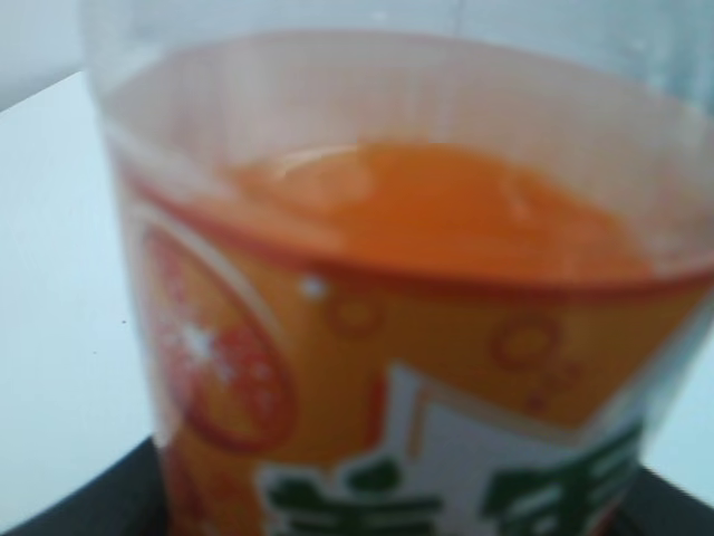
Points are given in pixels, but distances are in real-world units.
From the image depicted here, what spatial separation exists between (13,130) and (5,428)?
23.7cm

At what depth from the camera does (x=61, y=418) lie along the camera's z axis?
0.631 ft

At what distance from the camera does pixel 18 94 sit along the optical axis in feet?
1.44

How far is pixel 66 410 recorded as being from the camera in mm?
195

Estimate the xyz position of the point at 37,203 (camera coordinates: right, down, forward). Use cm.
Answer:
(-16.9, -2.4, 29.3)

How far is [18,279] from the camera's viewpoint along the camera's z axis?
9.75 inches

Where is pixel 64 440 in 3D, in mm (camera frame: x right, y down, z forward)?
(-98, 64, 186)

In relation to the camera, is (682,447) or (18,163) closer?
(682,447)

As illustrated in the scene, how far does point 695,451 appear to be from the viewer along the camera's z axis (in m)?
0.19

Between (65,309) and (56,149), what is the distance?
5.92 inches

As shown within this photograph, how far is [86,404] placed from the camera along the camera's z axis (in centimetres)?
19.7

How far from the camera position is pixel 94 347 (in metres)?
0.22

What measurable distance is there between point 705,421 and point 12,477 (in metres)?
0.24

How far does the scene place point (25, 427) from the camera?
190mm

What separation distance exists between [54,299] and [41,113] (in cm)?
19.7

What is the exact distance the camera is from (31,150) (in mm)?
337

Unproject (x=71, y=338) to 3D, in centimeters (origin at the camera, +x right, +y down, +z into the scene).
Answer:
(-11.4, 3.5, 22.0)

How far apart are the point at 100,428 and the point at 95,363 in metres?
0.03

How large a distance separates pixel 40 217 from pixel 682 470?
0.991ft
